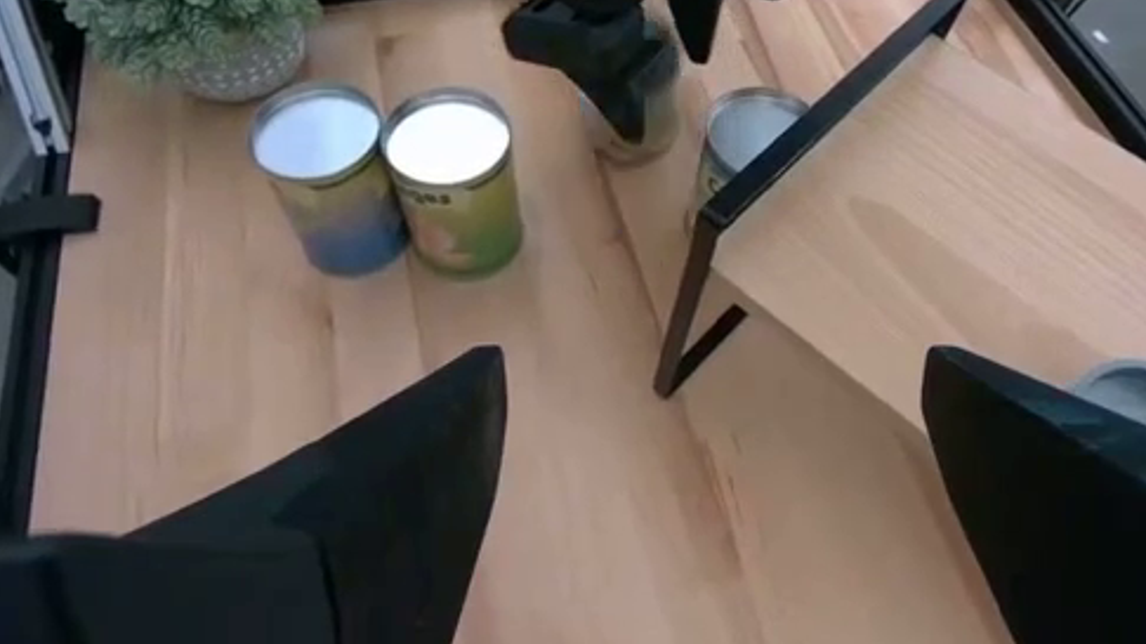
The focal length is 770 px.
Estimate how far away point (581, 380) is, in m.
0.438
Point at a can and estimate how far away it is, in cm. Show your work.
Location: (317, 128)
Edges: (303, 82), (350, 275)
Apparent span = √((350 - 303)² + (275 - 82)²) = 199 px
Real span ≈ 11.3 cm
Distance = focal length × real span / apparent span = 770 × 11.3 / 199 = 43.7 cm
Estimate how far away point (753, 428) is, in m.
0.432
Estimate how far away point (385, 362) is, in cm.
43.3
